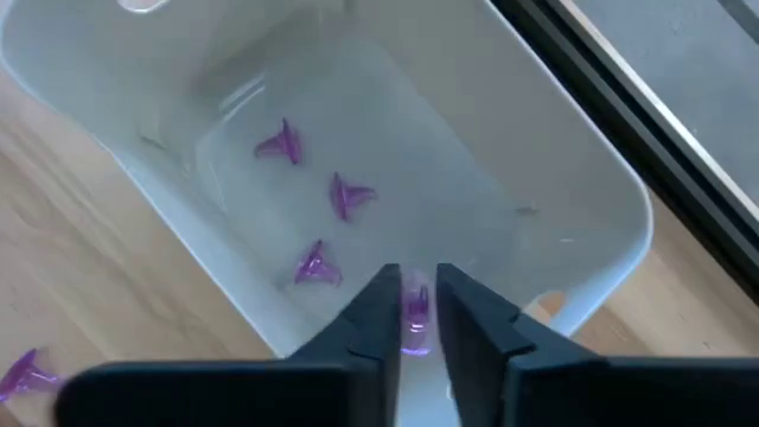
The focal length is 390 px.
Q1. how much to nudge the hand left or right for the white bin near [569, 178]
A1. Close to 6.5 cm to the right.

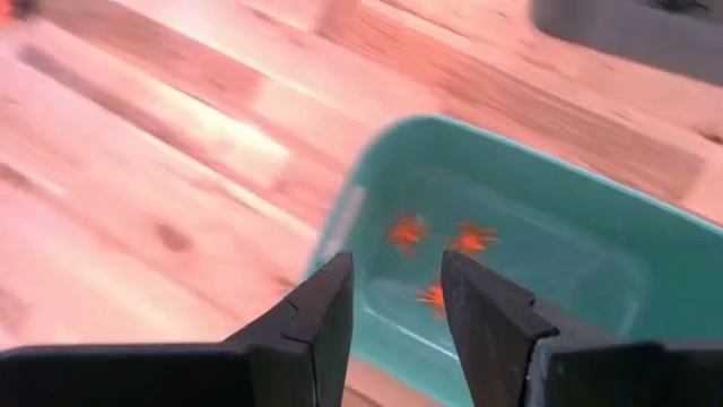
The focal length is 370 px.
Q2. how much to nudge the hand left or right for the teal bin near [611, 215]
A2. Close to 12.9 cm to the right.

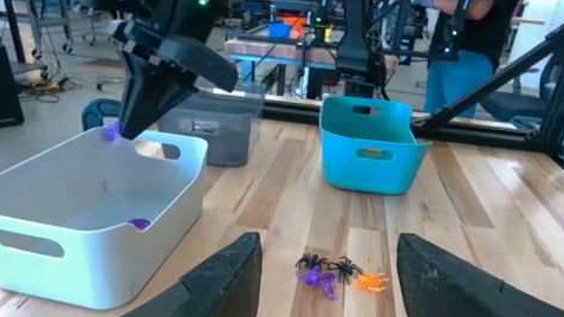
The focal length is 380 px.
Q3. how much to nudge the hand left or right for the teal bin near [367, 148]
A3. Close to 7.2 cm to the right.

